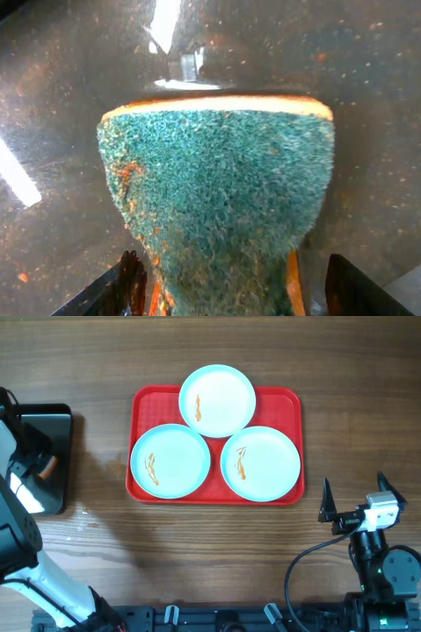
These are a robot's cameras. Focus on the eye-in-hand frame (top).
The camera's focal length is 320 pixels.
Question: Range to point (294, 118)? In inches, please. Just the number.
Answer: 2.9

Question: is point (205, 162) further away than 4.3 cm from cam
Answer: Yes

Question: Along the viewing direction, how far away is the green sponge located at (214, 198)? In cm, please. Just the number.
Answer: 7.8

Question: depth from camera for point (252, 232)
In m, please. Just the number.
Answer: 0.079

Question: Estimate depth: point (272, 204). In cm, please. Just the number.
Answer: 7.8

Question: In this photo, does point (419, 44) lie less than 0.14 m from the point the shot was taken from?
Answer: Yes

